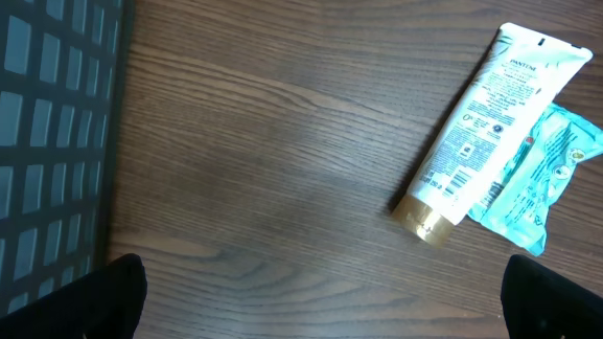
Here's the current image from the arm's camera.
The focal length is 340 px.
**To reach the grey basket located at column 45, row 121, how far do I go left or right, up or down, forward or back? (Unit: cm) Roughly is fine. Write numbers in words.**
sixteen centimetres left, zero centimetres up and eleven centimetres forward

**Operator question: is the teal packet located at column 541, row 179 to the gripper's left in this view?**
no

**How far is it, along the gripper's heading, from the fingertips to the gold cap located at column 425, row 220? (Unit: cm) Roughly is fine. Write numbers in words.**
fifteen centimetres

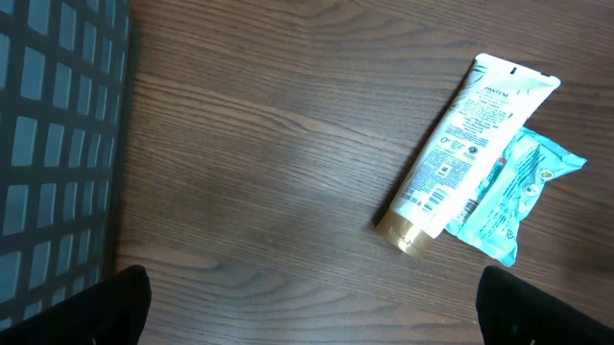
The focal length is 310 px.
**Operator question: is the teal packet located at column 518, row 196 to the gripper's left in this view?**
no

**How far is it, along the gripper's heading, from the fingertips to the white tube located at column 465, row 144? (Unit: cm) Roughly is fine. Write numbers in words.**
twenty centimetres

